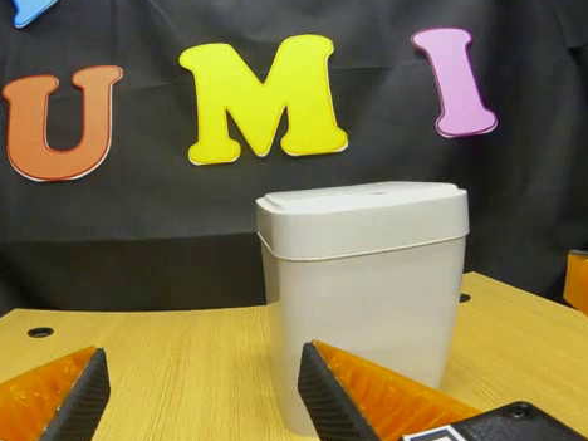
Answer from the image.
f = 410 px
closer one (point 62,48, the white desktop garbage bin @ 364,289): The white desktop garbage bin @ 364,289
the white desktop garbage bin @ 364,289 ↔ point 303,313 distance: 55 millimeters
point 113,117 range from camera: 739 millimeters
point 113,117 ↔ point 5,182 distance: 295 millimeters
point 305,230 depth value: 313 millimeters
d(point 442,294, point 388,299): 55 millimeters
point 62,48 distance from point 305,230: 786 millimeters
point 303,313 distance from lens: 326 millimeters
